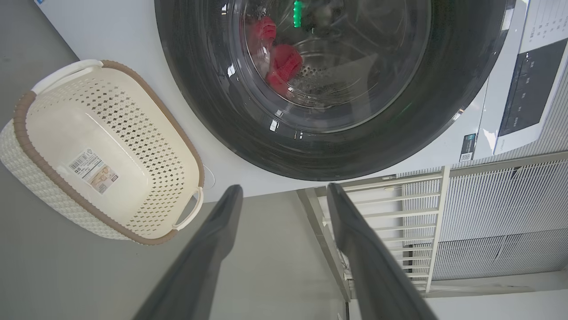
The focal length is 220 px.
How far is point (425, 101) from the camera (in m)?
0.34
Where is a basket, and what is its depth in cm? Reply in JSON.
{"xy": [97, 150], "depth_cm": 43.4}
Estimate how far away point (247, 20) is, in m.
0.41
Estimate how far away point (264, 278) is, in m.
1.01
